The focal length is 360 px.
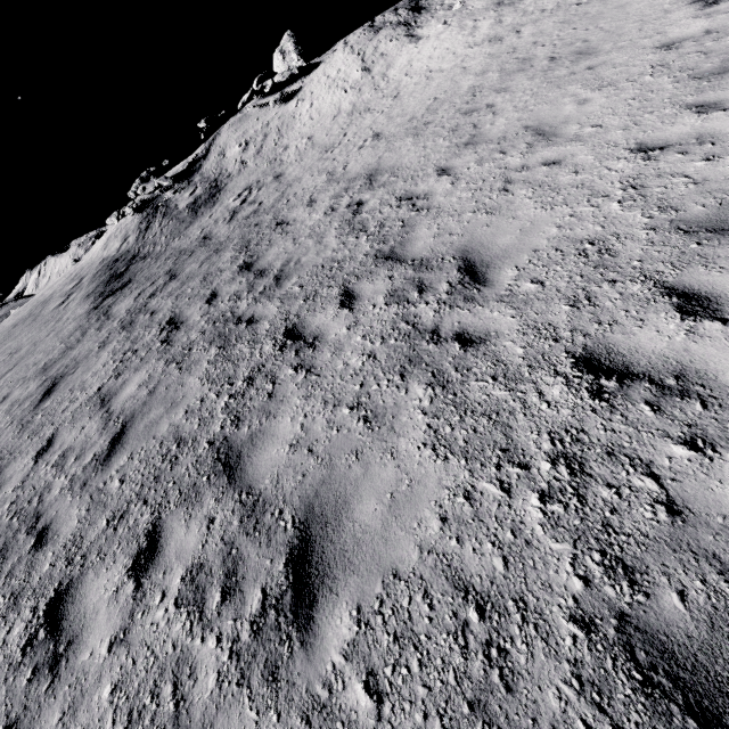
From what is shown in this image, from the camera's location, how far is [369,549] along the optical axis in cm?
293

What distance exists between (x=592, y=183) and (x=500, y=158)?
2.37 m

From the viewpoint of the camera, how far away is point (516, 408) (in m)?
3.30

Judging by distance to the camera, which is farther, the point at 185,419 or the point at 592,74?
the point at 592,74

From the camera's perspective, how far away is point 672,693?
1.85 metres

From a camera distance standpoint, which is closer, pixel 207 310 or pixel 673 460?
pixel 673 460

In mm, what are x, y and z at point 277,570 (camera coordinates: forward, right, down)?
(3109, -743, 1754)

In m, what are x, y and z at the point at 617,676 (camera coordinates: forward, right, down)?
(1.96, 1.36, 1.68)

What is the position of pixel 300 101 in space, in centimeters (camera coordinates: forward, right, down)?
(1991, -351, -1434)

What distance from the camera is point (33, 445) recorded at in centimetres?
652

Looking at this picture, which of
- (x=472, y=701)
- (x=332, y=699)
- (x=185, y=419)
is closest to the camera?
(x=472, y=701)

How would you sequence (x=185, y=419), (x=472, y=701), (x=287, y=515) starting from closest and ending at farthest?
(x=472, y=701) → (x=287, y=515) → (x=185, y=419)

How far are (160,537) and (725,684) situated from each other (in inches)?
176

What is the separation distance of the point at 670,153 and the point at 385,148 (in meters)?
7.67

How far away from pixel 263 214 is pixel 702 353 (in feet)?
37.9

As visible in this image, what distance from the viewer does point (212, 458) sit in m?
4.43

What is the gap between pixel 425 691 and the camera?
7.23 feet

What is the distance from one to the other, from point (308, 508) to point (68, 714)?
7.90 ft

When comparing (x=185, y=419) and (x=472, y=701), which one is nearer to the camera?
(x=472, y=701)

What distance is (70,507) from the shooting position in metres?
4.83

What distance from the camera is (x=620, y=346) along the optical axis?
329 cm

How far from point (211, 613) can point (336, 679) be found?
50.5 inches

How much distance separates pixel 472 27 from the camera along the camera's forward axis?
1511 centimetres
